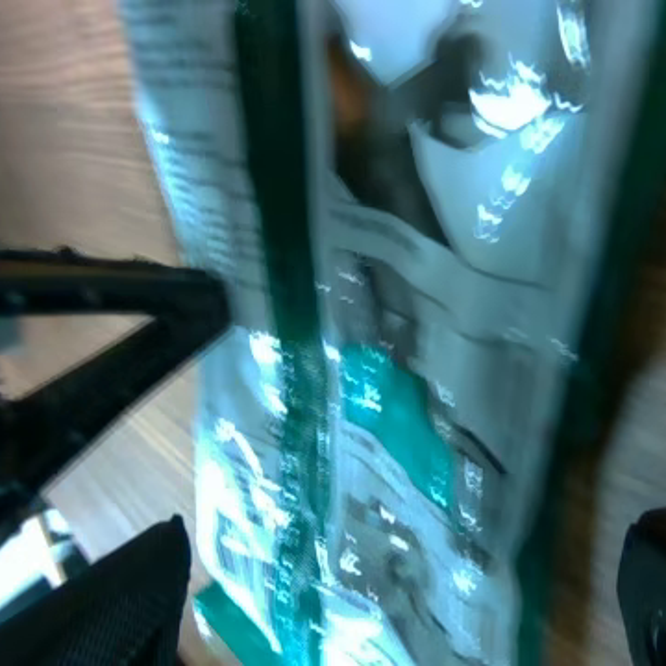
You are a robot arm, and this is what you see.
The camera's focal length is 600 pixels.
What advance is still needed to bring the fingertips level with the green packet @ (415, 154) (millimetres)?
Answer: 26 mm.
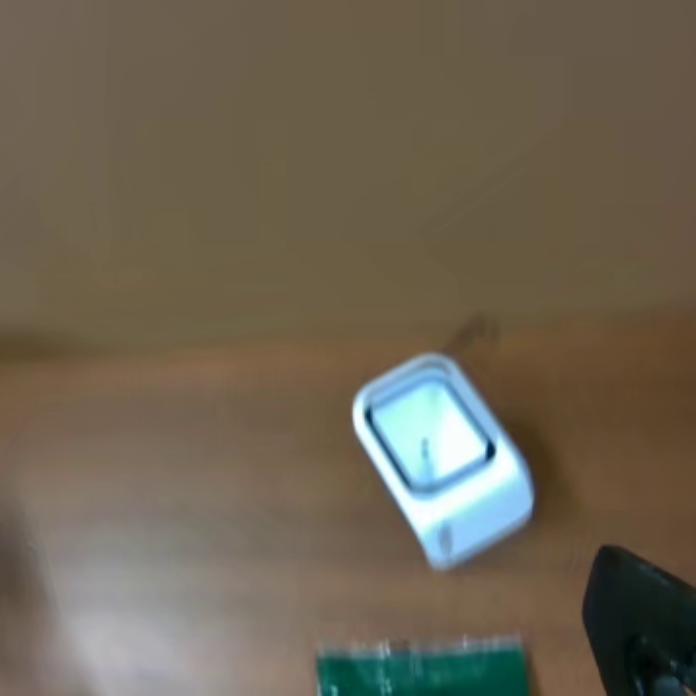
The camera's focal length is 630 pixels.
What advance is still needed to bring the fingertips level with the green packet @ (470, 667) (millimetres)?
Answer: 219 mm.
